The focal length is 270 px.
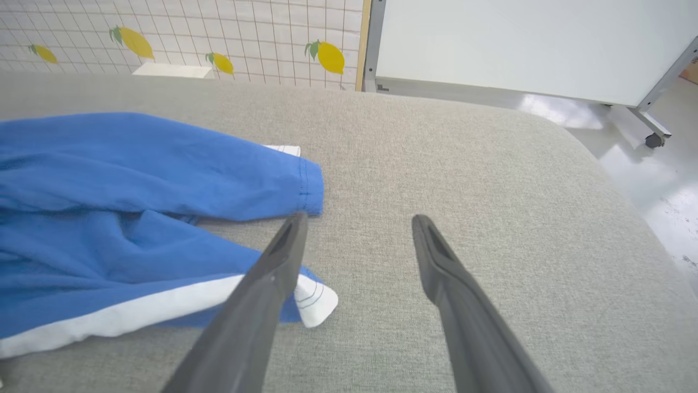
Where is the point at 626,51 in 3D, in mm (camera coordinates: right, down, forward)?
(958, -499, 885)

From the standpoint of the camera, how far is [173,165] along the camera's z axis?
21.9cm

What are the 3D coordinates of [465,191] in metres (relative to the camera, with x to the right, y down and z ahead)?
(0.113, -0.004, 0.262)

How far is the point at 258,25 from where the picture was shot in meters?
0.74

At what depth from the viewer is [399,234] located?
220mm

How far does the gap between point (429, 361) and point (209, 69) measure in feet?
3.17

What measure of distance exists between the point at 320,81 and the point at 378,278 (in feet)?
2.60

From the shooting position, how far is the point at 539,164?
0.31m

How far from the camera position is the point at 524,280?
8.15 inches

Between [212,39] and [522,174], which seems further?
[212,39]

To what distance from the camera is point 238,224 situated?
0.21 meters

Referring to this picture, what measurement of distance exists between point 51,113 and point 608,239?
599 mm

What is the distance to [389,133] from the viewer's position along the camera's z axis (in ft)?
1.03

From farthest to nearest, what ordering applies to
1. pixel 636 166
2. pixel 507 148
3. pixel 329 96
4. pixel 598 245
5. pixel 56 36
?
pixel 636 166, pixel 56 36, pixel 329 96, pixel 507 148, pixel 598 245

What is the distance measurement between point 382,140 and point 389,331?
7.76 inches

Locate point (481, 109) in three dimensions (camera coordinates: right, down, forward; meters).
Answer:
(0.188, -0.122, 0.383)

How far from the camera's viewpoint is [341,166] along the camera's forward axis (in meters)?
0.27

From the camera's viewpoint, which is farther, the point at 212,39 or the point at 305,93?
the point at 212,39

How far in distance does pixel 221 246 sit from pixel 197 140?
4.18 inches

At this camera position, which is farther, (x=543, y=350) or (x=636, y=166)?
(x=636, y=166)

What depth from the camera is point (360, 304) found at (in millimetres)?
183

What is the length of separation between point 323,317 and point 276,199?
94 millimetres

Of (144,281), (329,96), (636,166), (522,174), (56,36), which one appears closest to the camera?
(144,281)
